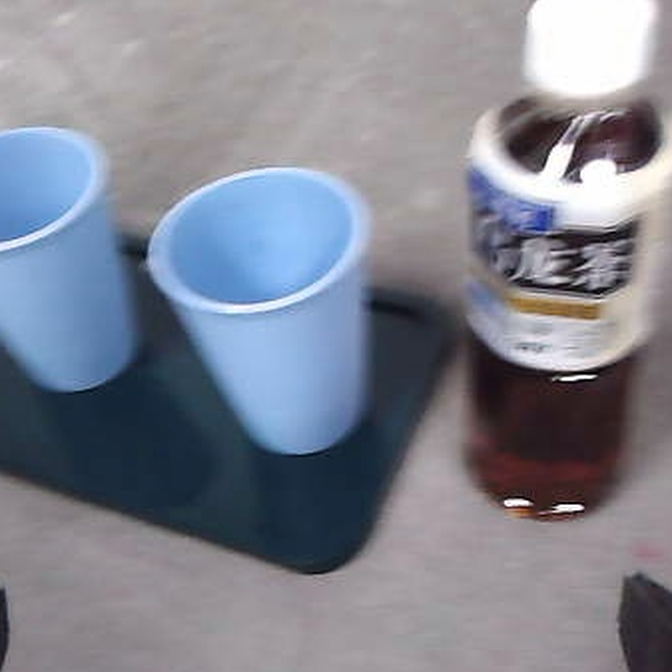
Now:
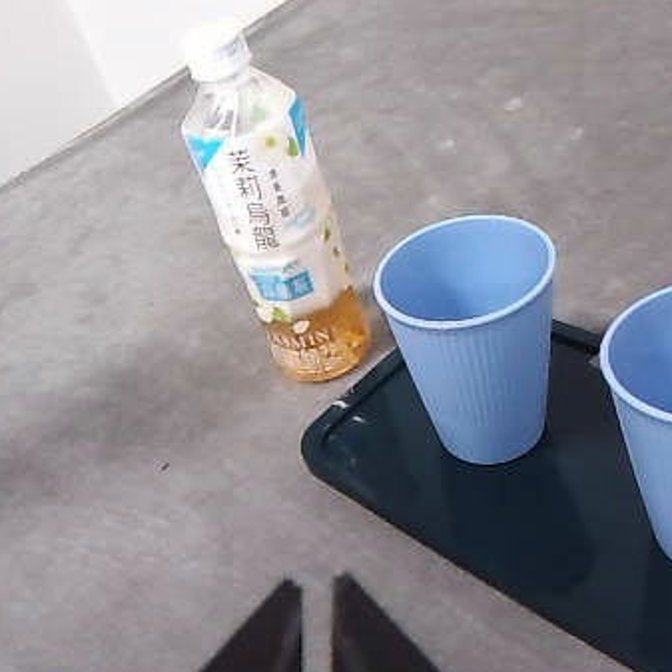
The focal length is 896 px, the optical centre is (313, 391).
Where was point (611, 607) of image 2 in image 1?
[215, 501]
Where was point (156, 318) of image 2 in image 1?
out of view
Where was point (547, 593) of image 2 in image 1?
[155, 503]
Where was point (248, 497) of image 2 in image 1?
out of view
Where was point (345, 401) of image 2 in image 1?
out of view
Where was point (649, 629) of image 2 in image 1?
[251, 513]
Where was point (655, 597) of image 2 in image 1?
[253, 482]
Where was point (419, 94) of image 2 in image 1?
out of view
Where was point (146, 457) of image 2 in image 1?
out of view
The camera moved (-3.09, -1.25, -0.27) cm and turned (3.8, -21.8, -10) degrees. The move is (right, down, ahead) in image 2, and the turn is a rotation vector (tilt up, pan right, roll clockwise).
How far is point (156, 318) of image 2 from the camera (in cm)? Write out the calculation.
Match in image 1: out of view, so can't triangulate
Depth by eye: about 64.8 cm
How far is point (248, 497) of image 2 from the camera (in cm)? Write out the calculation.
Match in image 1: out of view, so can't triangulate
Depth by eye: about 49.6 cm
